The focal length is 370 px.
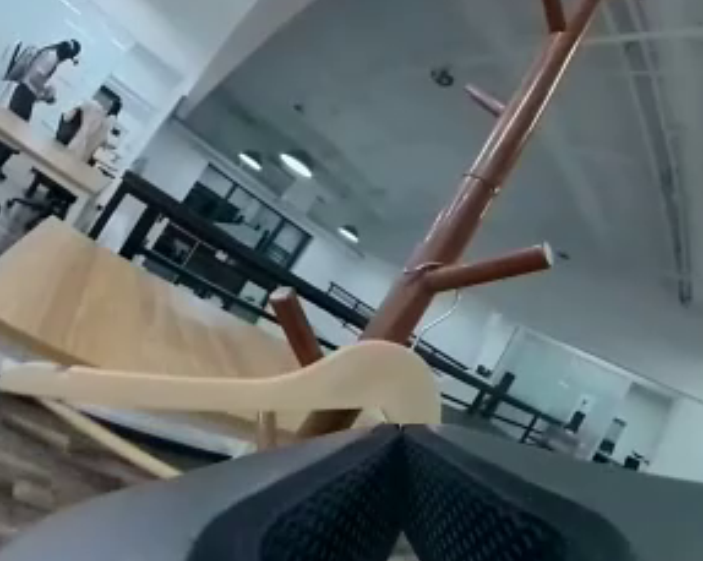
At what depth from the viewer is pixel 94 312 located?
734 millimetres

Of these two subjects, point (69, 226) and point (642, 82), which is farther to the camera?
point (642, 82)

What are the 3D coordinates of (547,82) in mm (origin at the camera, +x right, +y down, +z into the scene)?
(172, -176, 273)

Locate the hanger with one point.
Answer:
[214,390]

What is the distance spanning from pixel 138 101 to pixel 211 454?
4.932 m

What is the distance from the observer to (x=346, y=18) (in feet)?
9.854

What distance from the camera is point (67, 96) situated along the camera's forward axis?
12.602 ft

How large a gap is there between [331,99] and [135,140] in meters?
2.820

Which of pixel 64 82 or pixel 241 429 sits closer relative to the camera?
pixel 241 429

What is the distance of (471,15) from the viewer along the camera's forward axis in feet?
7.463

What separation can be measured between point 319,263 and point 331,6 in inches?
155.83

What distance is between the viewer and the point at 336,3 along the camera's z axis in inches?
113.60

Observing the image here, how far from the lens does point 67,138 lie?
2731 millimetres

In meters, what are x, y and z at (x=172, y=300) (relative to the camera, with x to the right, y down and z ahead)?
(-0.576, 0.069, 1.153)

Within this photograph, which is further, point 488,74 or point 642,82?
point 488,74

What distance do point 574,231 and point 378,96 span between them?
2.955 metres

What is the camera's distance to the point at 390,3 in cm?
259.0

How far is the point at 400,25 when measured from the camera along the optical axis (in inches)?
109.03
